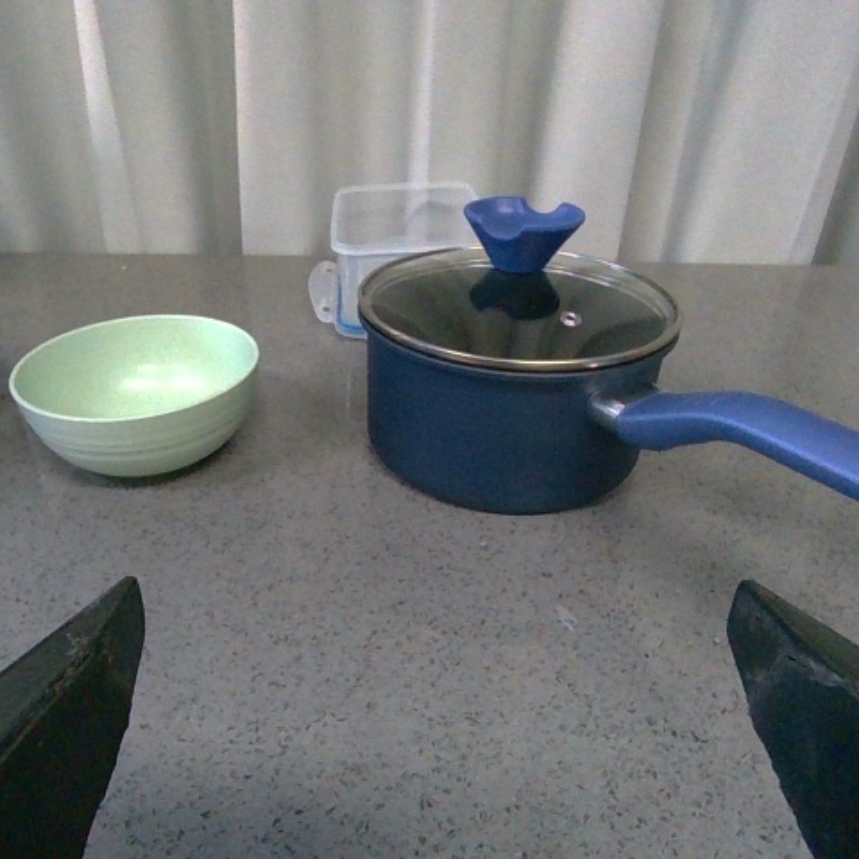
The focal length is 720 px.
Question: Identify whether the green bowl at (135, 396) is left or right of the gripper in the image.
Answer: Left

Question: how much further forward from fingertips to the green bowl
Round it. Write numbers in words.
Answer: Thirty-three centimetres

